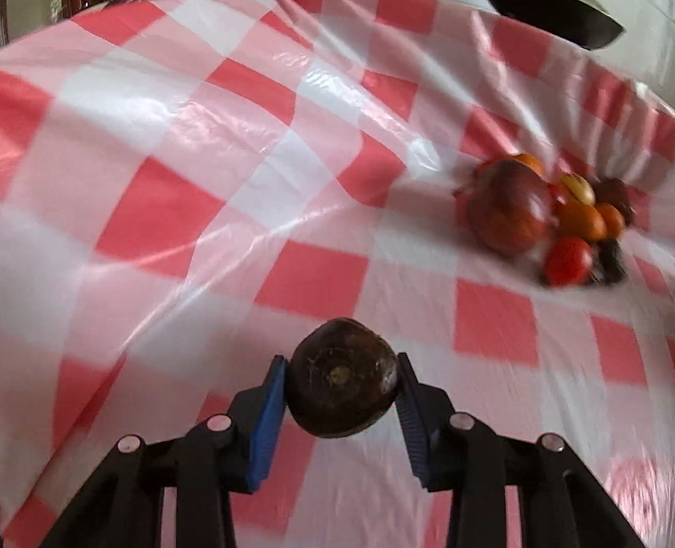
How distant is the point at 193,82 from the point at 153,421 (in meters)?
0.172

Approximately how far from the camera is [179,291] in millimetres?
160

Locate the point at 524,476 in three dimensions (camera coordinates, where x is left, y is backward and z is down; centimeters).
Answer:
(-4.8, -5.7, 5.2)

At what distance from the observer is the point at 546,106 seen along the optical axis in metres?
0.229

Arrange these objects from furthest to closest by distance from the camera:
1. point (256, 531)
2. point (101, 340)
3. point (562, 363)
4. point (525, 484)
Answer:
point (562, 363) → point (101, 340) → point (256, 531) → point (525, 484)

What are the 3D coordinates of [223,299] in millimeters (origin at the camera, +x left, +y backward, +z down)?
(67, -173, 14)

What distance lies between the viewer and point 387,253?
0.204 meters

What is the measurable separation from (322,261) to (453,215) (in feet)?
0.380

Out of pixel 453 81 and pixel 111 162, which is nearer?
pixel 111 162

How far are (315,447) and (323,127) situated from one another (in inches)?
7.35

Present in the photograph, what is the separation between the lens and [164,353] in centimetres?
14.7

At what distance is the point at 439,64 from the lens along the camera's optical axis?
240 millimetres

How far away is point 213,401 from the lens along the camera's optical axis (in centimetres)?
13.3

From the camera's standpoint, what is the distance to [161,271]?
15.0 cm

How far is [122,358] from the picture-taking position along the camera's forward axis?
137 millimetres

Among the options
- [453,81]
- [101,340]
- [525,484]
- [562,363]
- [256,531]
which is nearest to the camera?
[525,484]

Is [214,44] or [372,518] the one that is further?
[214,44]

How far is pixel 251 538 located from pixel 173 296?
13.0 centimetres

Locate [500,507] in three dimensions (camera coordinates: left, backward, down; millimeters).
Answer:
(-33, -44, 48)

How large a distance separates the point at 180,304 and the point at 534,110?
13.71 inches

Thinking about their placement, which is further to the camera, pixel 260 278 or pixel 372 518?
pixel 260 278

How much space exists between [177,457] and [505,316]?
18.3 cm

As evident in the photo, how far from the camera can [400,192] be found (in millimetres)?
254
